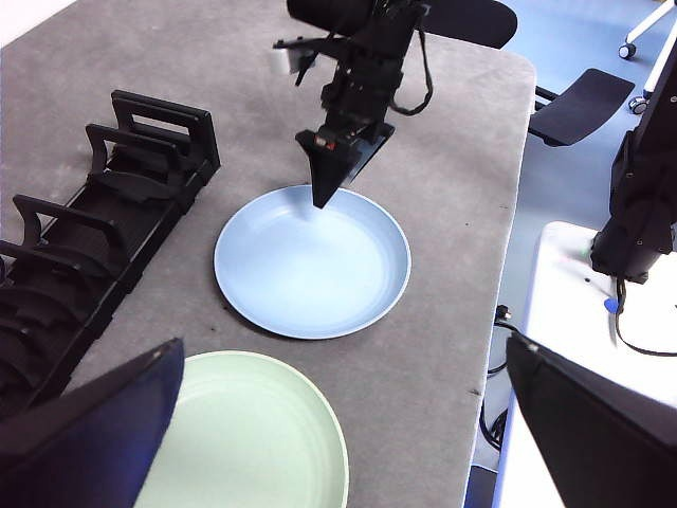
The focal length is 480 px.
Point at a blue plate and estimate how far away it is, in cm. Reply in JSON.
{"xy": [309, 272], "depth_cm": 50.3}
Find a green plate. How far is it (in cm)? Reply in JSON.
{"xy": [252, 439], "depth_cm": 39.2}
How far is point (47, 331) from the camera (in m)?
0.421
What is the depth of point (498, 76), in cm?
76.4
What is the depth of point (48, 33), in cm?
75.9
